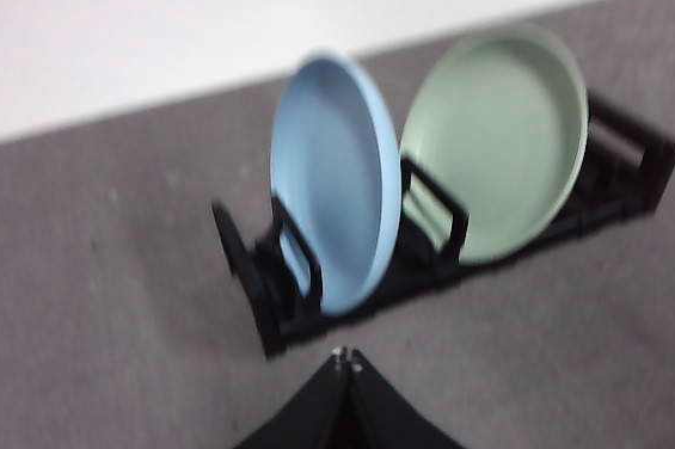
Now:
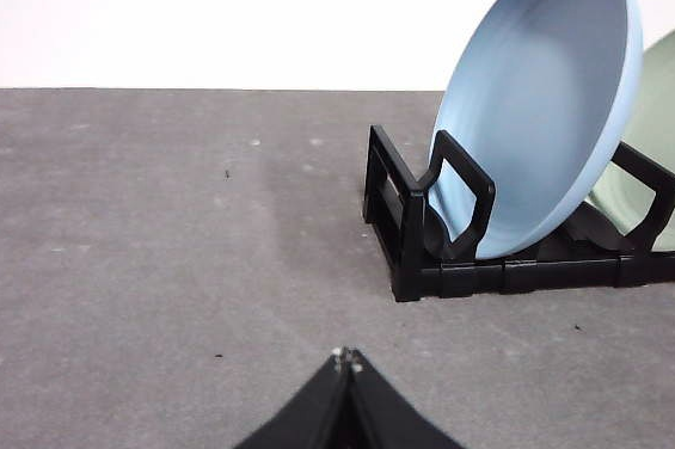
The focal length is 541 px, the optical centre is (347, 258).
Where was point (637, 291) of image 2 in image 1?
[454, 294]
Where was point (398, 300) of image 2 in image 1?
[268, 357]
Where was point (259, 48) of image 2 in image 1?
[91, 76]
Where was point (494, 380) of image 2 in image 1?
hidden
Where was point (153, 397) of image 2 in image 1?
out of view
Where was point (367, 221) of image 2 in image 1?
[233, 274]
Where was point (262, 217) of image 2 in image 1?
[138, 295]
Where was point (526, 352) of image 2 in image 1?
hidden
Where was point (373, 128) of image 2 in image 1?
[213, 201]
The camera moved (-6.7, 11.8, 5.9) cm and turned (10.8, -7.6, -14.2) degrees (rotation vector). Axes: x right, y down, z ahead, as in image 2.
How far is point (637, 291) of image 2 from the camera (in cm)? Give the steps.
In image 1: (454, 294)
Lens distortion: small
With the camera's turn undone = (454, 294) rotated by (-10.8, 7.6, 14.2) degrees = (510, 438)
Disparity in y = 438 − 291 = 147 px
Pixels from centre = 438 − 258 = 180 px
Depth = (focal length × move down − pixels from centre × move ahead) / disparity = (541 × 11.8 − 180 × 5.9) / 147 = (6383.8 − 1062) / 147 = 5321.8 / 147 = 36.2 cm
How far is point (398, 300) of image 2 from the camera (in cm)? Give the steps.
In image 1: (268, 357)
Lens distortion: small
With the camera's turn undone = (268, 357) rotated by (-10.8, 7.6, 14.2) degrees = (302, 450)
Disparity in y = 450 − 300 = 150 px
Pixels from centre = 450 − 258 = 192 px
Depth = (focal length × move down − pixels from centre × move ahead) / disparity = (541 × 11.8 − 192 × 5.9) / 150 = (6383.8 − 1132.8) / 150 = 5251 / 150 = 35.0 cm
